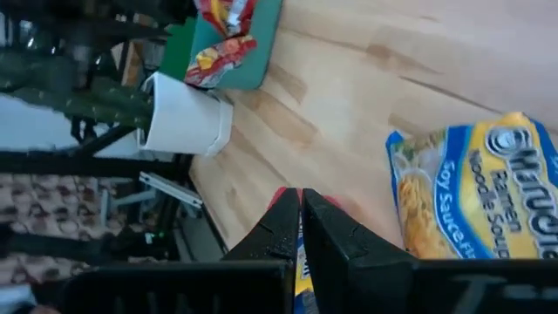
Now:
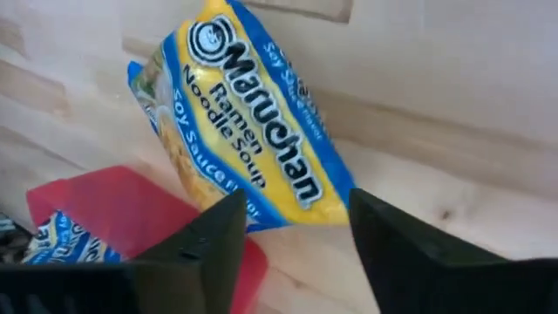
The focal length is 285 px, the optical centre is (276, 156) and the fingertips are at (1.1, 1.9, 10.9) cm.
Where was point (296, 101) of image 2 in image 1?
out of view
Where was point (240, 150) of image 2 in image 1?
[493, 223]
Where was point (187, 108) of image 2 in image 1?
[454, 177]
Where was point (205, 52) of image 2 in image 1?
[498, 146]
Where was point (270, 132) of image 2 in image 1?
[539, 219]
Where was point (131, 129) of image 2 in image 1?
[359, 176]
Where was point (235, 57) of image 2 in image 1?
[524, 157]
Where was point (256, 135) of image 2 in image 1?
[520, 217]
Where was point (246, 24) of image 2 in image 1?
[542, 138]
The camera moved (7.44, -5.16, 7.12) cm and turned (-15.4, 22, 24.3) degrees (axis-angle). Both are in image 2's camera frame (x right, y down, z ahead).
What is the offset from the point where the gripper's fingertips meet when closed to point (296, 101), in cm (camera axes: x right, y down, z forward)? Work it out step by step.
In image 1: out of view, so can't triangulate
Depth ~ 12.8 cm
Right of the camera = (x - centre x) * depth / focal length = (296 - 276) * 12.8 / 285 = 0.9 cm
Down from the camera = (y - centre y) * depth / focal length = (101 - 156) * 12.8 / 285 = -2.5 cm
Offset = (right, down, depth) - fingertips = (0.9, -2.5, 12.8) - (1.1, 1.9, 10.9) = (-0.2, -4.4, 1.9) cm
Between the fingers? no
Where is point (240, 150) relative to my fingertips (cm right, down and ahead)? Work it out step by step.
In image 1: (493, 223)
Lens distortion: small
With the camera's turn undone = (493, 223) rotated by (15.4, -22, -24.3) degrees = (349, 84)
Parallax in x = 349 - 240 = 109 px
Pixels from centre = 349 - 276 = 73 px
Depth = (focal length * move right - pixels from centre * move ahead) / parallax = (285 * 7.44 - 73 * 7.12) / 109 = (2120.4 - 519.76) / 109 = 1600.64 / 109 = 14.7 cm
Right of the camera = (x - centre x) * depth / focal length = (240 - 276) * 14.7 / 285 = -1.9 cm
Down from the camera = (y - centre y) * depth / focal length = (150 - 156) * 14.7 / 285 = -0.3 cm
Offset = (right, down, depth) - fingertips = (-1.9, -0.3, 14.7) - (1.1, 1.9, 10.9) = (-3.0, -2.2, 3.8) cm
Between the fingers? no
